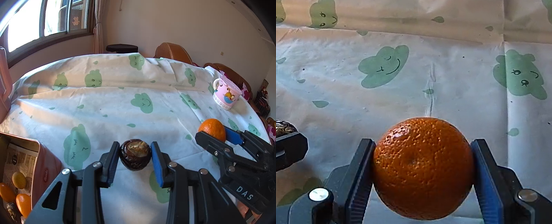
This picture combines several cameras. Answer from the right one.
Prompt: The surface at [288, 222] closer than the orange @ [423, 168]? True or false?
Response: true

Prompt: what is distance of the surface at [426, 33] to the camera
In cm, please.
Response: Maybe 26.5 cm.

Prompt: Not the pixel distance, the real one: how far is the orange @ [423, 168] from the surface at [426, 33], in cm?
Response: Roughly 19.7 cm in a straight line.

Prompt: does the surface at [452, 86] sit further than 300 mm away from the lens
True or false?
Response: false

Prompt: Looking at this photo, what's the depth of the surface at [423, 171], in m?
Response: The depth is 0.097 m.

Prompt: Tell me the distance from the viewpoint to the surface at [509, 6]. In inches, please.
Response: The camera is 9.5 in from the surface at [509, 6].

